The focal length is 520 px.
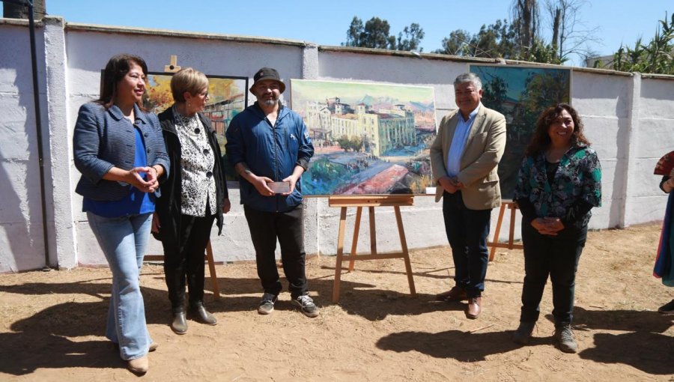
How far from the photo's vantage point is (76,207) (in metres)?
5.35

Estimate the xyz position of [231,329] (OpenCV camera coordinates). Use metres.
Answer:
(-0.81, 1.06, 4.00)

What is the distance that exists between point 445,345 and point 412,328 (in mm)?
374

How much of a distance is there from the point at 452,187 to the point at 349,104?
1648 millimetres

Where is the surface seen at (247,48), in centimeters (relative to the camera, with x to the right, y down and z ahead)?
(-98, -156, 570)

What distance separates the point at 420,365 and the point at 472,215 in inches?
55.2

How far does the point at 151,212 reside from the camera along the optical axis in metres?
3.38

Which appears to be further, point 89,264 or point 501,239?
point 501,239

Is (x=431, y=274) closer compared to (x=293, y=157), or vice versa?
(x=293, y=157)

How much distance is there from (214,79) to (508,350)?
387 centimetres

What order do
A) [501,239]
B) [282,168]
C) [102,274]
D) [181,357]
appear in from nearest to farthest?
[181,357] → [282,168] → [102,274] → [501,239]

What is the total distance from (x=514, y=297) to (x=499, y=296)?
142 millimetres

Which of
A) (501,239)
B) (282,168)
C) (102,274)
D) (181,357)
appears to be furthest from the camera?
(501,239)

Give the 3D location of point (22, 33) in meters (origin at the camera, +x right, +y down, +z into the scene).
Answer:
(-3.03, -1.52, 5.05)

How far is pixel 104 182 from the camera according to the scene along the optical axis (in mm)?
3141

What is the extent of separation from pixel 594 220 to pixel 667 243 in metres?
3.51

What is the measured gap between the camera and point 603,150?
7.69m

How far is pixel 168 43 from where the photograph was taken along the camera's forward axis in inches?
214

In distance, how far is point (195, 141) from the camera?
3873 millimetres

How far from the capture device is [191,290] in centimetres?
412

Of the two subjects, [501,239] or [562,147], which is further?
[501,239]

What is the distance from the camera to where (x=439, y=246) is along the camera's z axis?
680 cm

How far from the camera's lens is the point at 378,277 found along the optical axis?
562 cm
